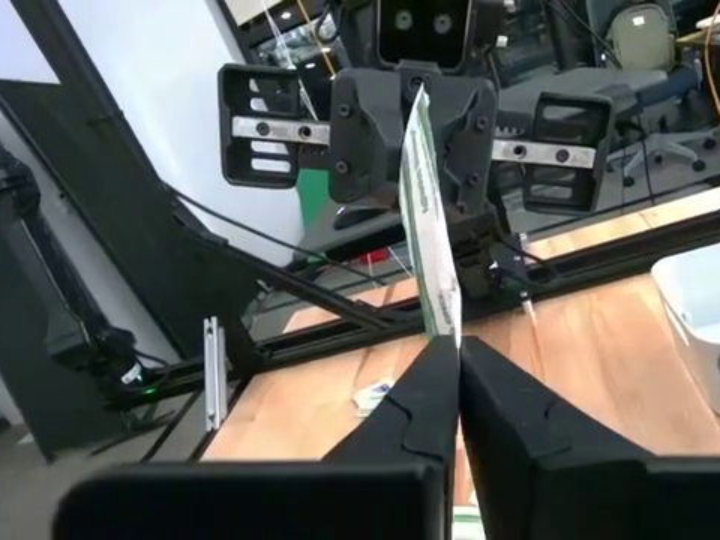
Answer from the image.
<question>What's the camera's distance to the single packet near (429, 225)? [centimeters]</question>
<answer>11.3 cm</answer>
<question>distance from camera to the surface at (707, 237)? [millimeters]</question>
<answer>535 mm</answer>
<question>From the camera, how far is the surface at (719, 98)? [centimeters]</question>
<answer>196.6 cm</answer>
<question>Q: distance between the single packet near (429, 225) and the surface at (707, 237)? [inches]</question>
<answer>22.9 in</answer>
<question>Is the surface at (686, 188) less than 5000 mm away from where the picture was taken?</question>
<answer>Yes</answer>
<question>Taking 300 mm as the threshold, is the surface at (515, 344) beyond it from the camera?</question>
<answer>Yes</answer>
